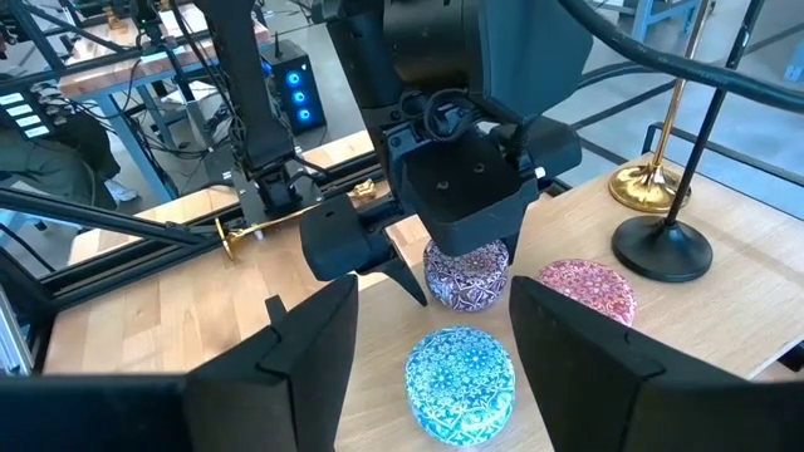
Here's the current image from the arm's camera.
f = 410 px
- If I push the black candlestick seen at (660, 246) from its right side, will it move toward the centre or away from the centre of the photo?
- toward the centre
- Which vertical line of a 3x3 composition grid lies closer to the black candlestick seen at (660, 246): left or right?
- right
